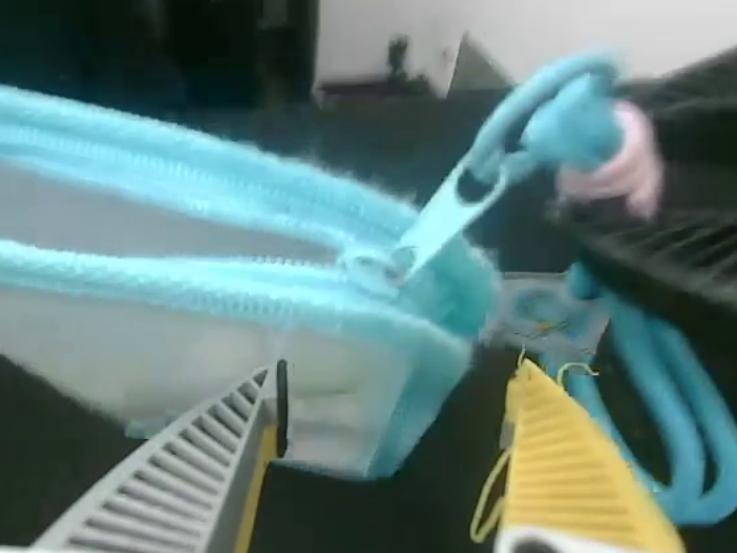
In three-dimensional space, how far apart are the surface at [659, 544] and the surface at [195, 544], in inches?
2.5 inches

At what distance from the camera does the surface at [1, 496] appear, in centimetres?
27.6 centimetres

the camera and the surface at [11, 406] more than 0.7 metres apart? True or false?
false

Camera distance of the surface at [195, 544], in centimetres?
8.4 centimetres

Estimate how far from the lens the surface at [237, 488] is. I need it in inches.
3.9 inches

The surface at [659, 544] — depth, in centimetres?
8.4 centimetres

